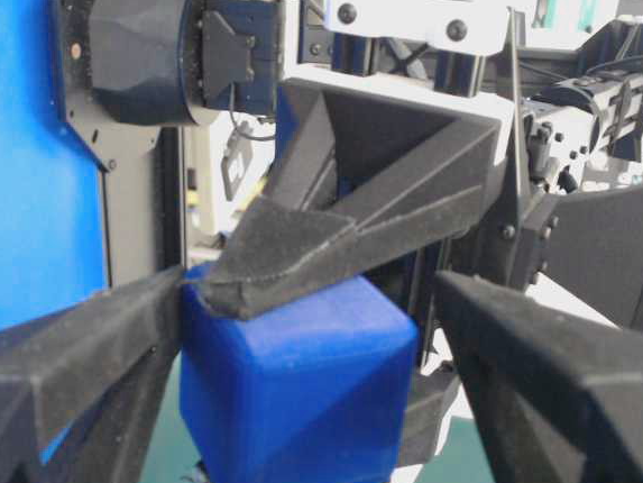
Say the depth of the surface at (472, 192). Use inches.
around 6.9 in
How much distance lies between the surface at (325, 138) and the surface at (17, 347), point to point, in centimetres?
around 10.4 cm
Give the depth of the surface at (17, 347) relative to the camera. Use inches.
around 4.0 in
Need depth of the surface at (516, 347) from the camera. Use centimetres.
around 11.5 cm
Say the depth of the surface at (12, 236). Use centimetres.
around 51.9 cm
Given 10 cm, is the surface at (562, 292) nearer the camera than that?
no
